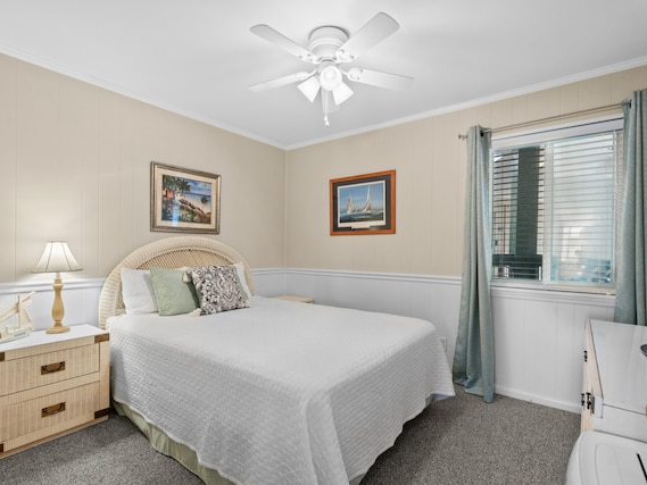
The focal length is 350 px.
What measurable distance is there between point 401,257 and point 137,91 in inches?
113

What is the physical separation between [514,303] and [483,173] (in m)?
1.13

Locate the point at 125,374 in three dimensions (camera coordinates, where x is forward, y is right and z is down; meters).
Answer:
(2.36, -1.34, 0.89)

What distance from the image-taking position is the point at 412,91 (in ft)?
9.90

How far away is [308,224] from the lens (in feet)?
14.4

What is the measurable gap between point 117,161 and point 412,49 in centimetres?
247

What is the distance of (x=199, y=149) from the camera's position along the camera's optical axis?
3571 millimetres

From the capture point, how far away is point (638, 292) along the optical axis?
2.37 m

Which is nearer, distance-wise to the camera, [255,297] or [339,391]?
[339,391]

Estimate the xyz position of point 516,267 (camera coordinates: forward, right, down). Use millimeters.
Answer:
(3085, 1656, 214)

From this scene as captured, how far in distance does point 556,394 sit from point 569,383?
135mm

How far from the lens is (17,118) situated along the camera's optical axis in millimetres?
2390

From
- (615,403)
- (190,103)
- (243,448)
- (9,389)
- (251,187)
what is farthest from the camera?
(251,187)

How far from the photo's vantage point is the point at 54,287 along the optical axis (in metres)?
2.39

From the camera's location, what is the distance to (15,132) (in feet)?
7.80

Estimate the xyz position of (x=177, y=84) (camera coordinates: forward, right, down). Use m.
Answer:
(2.87, -1.20, -1.30)

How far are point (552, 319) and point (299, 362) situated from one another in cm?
223

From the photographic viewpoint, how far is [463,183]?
10.6ft

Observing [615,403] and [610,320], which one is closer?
[615,403]

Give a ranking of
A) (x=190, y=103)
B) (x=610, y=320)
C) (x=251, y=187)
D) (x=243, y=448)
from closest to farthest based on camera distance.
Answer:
(x=243, y=448) < (x=610, y=320) < (x=190, y=103) < (x=251, y=187)

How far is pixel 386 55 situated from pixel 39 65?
8.07ft

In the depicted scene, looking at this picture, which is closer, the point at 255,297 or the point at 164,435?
the point at 164,435

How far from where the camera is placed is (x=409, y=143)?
3.57 m
